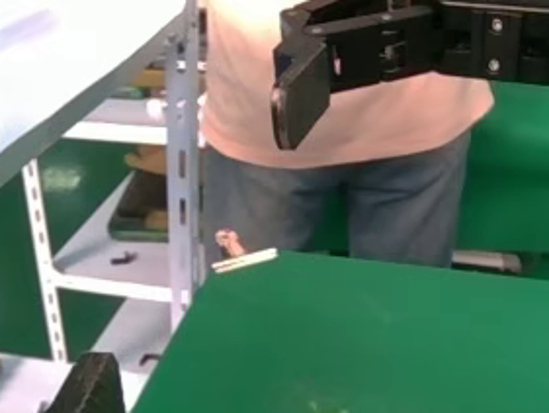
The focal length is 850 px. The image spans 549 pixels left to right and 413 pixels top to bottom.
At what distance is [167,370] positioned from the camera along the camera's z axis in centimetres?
74.6

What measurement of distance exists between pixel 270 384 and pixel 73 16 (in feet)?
1.107

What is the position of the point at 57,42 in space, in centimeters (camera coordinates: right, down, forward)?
(-15.5, -11.6, 64.7)

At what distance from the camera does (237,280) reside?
873 millimetres

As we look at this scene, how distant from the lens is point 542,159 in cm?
128.5

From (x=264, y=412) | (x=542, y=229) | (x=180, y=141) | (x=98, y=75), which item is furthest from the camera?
(x=542, y=229)

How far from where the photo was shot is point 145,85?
5.662 ft

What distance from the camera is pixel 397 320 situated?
0.815 m

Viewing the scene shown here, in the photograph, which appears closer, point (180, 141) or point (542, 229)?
point (180, 141)

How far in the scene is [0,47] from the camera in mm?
623

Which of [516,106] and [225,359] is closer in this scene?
[225,359]

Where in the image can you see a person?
(362, 126)

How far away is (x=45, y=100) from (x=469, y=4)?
0.309 metres

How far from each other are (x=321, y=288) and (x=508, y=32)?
571mm

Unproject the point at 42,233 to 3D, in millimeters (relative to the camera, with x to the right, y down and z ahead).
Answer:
(-457, 58, 1723)

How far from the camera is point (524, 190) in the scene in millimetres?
1313

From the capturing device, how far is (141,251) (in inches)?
72.89

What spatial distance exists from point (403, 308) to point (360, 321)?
0.052 m
